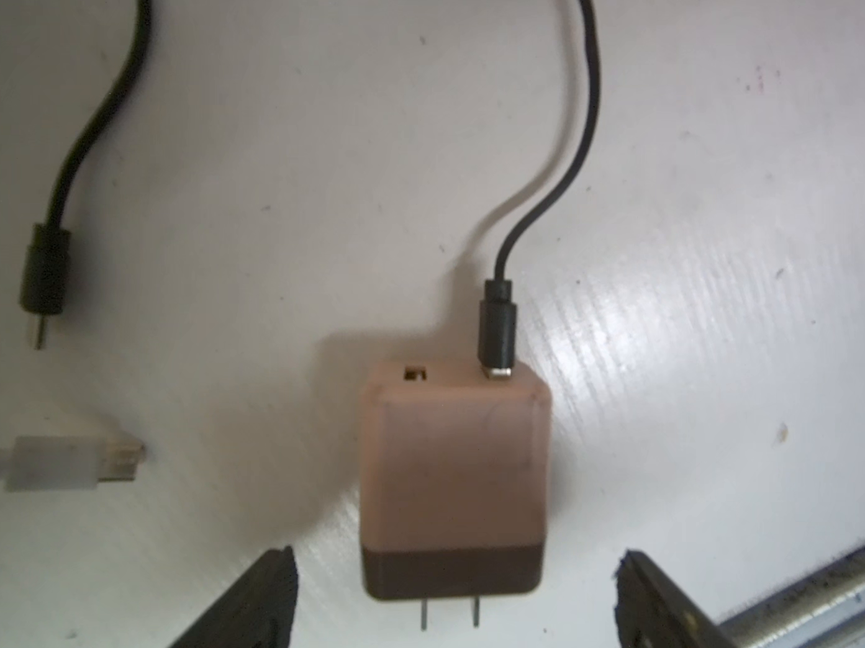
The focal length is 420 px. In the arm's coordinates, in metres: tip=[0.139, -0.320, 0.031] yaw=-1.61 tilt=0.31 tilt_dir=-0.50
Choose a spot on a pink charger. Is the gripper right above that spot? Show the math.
Pink charger: pixel (452, 476)
Going straight down, the gripper lands at: (455, 571)
Error right in the image ≈ -0.001 m
Error up in the image ≈ 0.024 m
Image right, in the arm's axes = (cos(yaw), sin(yaw)) = (cos(-1.61), sin(-1.61)) = (-0.039, -0.999)
Image up, in the arm's axes = (-sin(yaw), cos(yaw)) = (0.999, -0.039)
Move = error right × image right + error up × image up = -0.001 × (-0.039, -0.999) + 0.024 × (0.999, -0.039) = (0.024, 0.000) m
New position = tip + move = (0.139, -0.320) + (0.024, 0.000) = (0.163, -0.320) m
Distance to move = √(0.024² + 0.000²) = 0.024 m
Lined up (within 0.02 m)? 0.024 ≥ 0.02, so no
